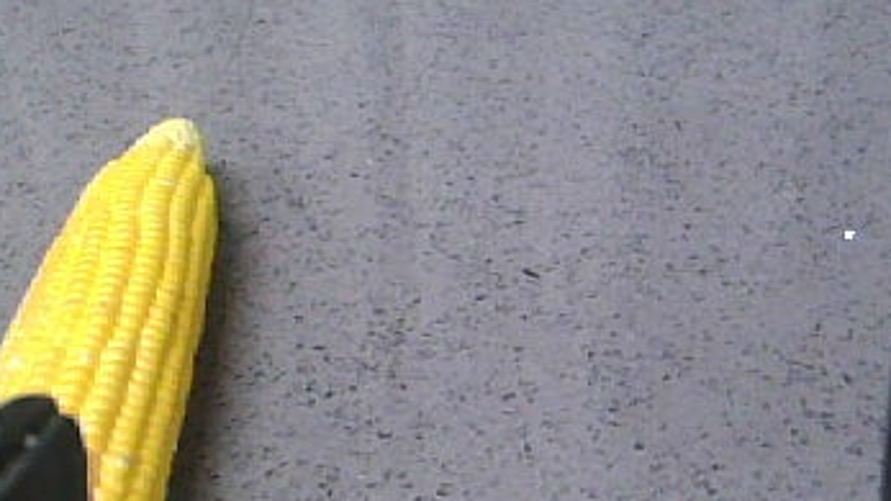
Tell me whether the jaws would still fall short of the corn once pushed 120 mm along their axis.
A: No B: Yes
B
Work out how far left or right the corn is from the claw.
A: left: 96 mm B: right: 96 mm
A
